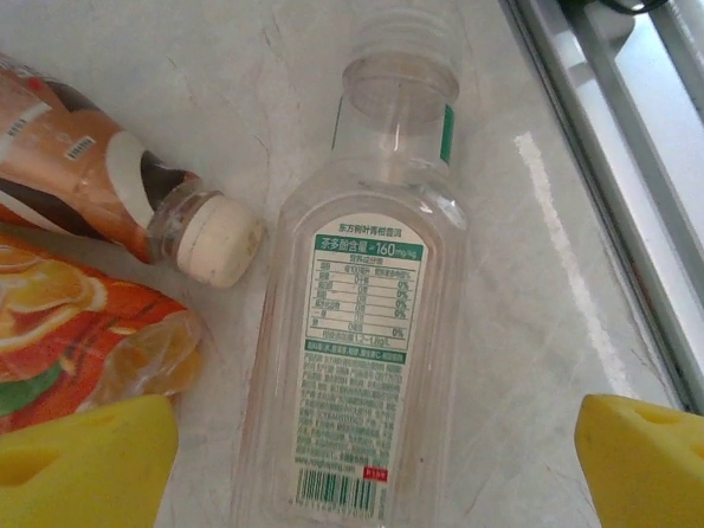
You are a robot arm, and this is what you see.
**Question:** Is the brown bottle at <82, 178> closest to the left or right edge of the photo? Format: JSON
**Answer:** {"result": "left"}

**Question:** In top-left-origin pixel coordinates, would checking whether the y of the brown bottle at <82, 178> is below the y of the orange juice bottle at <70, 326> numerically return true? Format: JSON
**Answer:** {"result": "yes"}

